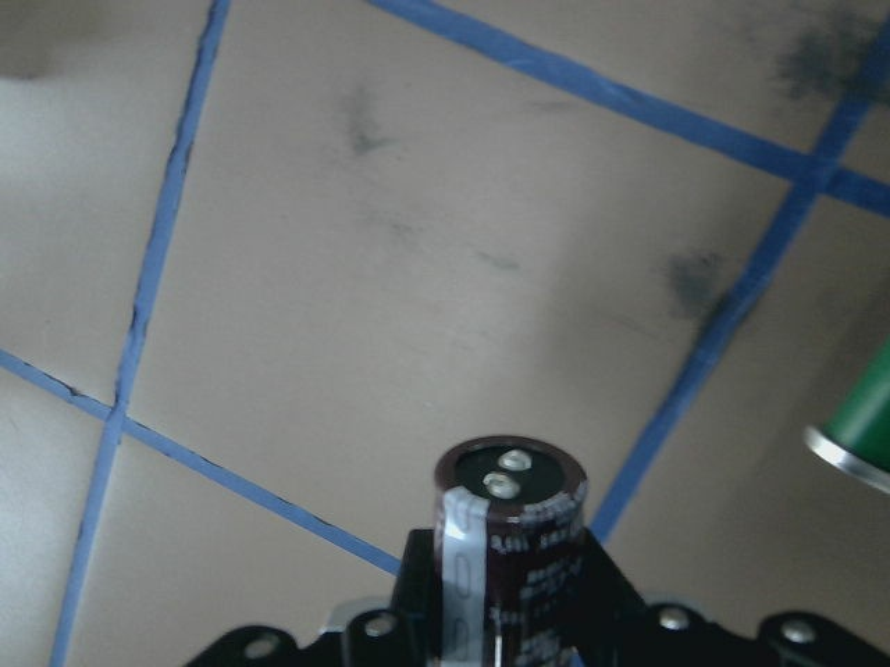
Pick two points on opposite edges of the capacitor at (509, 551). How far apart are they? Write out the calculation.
Physical span ≈ 2.9 cm
Edges: (434, 550), (581, 553)
Apparent span = sqrt((581 - 434)^2 + (553 - 550)^2) = 147 px
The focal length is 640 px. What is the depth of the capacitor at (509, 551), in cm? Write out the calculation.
Depth = focal length * physical span / apparent span = 640 * 2.9 / 147 = 12.6 cm
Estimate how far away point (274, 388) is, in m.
0.309
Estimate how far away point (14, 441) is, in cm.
35.9
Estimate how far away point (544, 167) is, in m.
0.254
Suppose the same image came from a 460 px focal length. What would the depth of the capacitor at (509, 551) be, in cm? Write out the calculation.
Depth = focal length * physical span / apparent span = 460 * 2.9 / 147 = 9.1 cm
